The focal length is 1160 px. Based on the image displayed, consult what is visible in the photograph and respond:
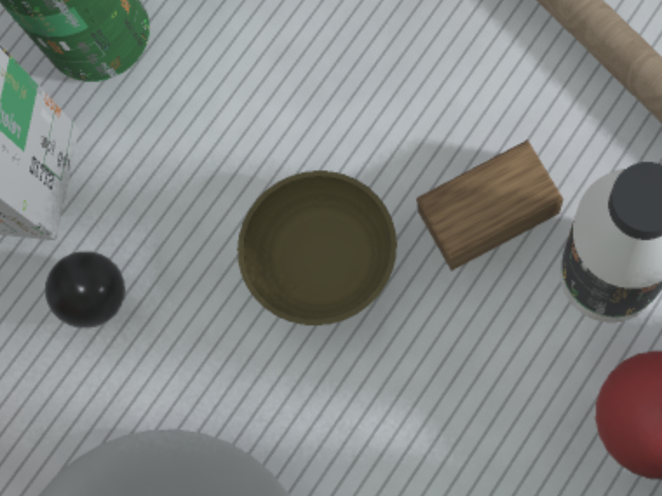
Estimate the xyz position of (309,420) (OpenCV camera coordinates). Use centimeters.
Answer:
(-1.1, 8.8, 59.7)

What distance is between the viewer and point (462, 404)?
0.59m

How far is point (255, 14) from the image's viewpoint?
2.161ft

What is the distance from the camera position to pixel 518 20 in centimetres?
64.0

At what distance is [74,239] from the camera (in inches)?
25.08

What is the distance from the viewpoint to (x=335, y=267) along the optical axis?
0.61 m

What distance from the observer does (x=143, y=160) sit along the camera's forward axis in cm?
64.4

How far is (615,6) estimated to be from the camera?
635 mm

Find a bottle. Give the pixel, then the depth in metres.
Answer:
(626, 241), 0.483 metres

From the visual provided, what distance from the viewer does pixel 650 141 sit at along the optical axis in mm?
613

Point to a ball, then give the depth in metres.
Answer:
(84, 289), 0.588 metres

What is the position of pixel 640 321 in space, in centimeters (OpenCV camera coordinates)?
(15.9, 3.8, 59.0)
